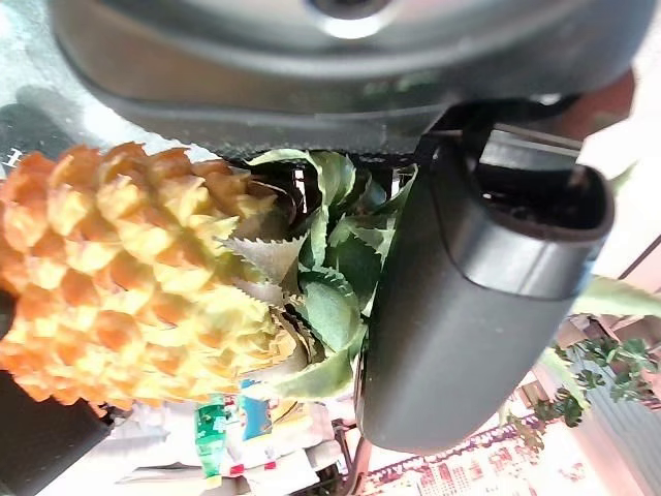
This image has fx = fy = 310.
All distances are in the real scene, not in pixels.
- Euclidean distance point (445, 354) to point (411, 416): 3 centimetres
- point (26, 467) camera depth: 14 centimetres
- point (58, 426)-point (412, 199) closer to camera: point (412, 199)
- closer one (point (411, 416), point (468, 200)): point (468, 200)
- point (468, 200) ↔ point (444, 335) distance: 3 centimetres
